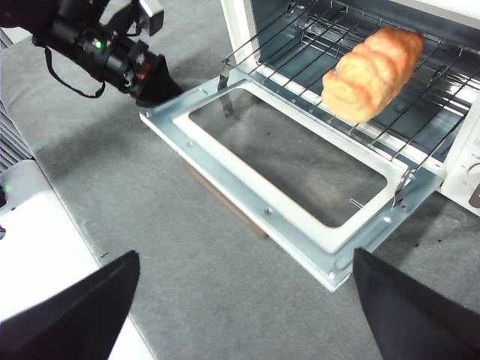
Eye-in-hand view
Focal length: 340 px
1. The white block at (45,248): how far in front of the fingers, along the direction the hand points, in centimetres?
Close to 24.3 centimetres.
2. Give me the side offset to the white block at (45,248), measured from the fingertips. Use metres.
Roughly 0.239 metres left.
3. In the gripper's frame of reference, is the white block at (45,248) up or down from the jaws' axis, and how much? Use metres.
Go 0.151 metres down.
